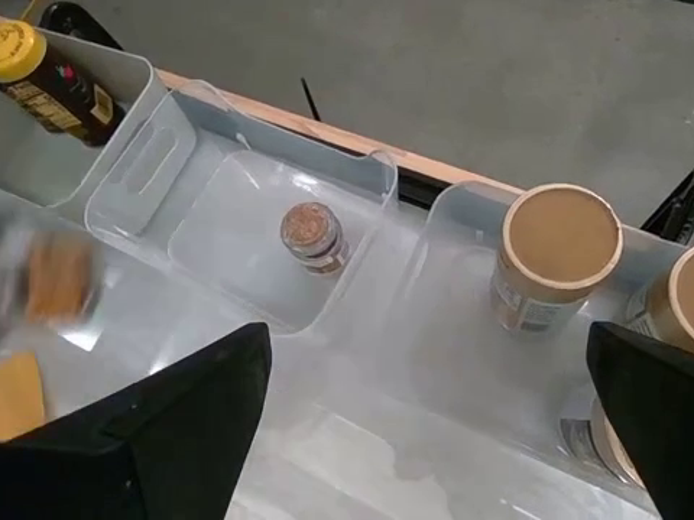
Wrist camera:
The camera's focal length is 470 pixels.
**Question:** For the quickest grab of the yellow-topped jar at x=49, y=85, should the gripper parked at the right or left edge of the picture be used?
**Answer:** left

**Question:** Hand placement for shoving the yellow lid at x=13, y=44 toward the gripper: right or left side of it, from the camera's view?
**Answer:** left

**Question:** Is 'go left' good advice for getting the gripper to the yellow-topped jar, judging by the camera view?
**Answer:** yes

